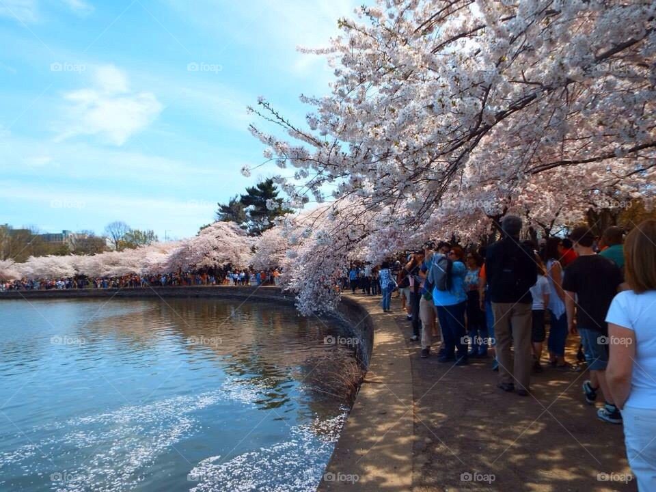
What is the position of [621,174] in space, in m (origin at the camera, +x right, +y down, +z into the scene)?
(4.66, -1.13, 7.55)

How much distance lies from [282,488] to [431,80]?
14.2ft

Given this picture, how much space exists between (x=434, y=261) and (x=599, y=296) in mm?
2430

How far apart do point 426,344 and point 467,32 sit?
4035 millimetres

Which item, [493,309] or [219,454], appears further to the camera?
[219,454]

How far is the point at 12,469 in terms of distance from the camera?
5910 millimetres

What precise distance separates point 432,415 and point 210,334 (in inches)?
522

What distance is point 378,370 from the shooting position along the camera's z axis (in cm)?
588

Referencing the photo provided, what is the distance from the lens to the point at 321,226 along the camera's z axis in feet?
24.3

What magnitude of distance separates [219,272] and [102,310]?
17.3 m

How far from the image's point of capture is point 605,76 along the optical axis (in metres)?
4.23

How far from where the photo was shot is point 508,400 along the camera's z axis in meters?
4.44

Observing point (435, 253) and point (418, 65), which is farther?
point (435, 253)

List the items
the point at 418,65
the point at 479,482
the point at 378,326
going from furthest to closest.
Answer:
the point at 378,326 > the point at 418,65 > the point at 479,482

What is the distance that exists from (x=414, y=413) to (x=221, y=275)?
43.1 m

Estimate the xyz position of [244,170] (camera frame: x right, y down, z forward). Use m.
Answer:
(-1.06, -0.96, 6.04)

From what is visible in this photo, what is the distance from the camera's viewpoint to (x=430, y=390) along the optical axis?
484cm

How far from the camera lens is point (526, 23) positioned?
140 inches

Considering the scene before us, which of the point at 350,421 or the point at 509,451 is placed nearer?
the point at 509,451

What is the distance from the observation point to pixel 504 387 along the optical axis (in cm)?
471

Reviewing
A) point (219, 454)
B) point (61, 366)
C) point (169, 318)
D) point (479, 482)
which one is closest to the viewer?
point (479, 482)

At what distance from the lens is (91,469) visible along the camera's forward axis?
5.77 meters

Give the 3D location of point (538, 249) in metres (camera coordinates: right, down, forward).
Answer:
(4.30, 0.08, 9.75)
